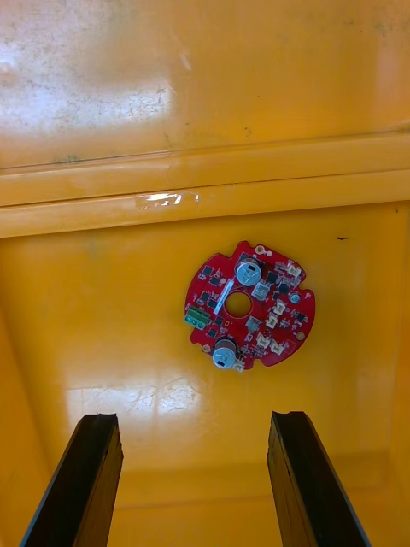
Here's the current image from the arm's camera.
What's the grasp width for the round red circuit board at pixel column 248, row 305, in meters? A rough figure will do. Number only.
0.09
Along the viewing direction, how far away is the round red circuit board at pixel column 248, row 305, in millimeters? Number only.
247
